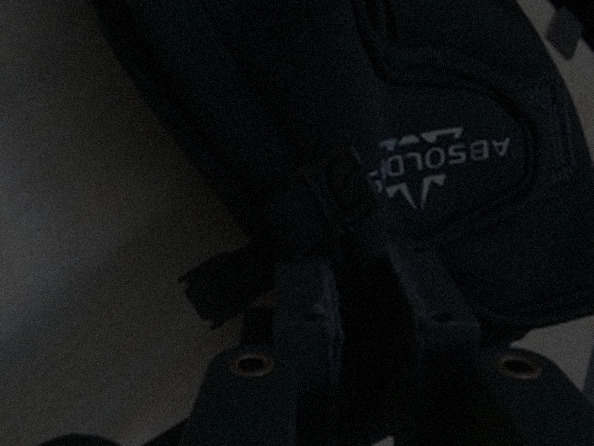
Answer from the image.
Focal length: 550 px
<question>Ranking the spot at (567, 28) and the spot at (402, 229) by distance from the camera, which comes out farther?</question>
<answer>the spot at (567, 28)</answer>
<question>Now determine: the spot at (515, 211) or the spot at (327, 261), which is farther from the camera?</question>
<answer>the spot at (515, 211)</answer>
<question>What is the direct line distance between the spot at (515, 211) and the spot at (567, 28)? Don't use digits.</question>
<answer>twenty-seven centimetres</answer>
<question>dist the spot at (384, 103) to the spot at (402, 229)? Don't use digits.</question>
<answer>three centimetres</answer>
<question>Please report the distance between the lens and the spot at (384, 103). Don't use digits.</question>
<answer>eleven centimetres</answer>
